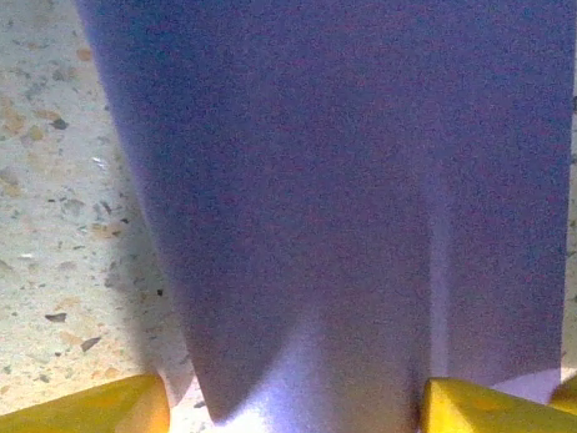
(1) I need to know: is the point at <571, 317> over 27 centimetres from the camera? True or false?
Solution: False
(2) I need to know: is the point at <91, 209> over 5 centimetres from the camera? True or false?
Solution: True
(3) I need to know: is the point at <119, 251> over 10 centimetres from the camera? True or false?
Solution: False
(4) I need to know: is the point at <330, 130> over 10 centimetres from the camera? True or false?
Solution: False
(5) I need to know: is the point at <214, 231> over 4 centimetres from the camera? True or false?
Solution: True
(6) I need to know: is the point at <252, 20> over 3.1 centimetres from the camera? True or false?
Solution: True
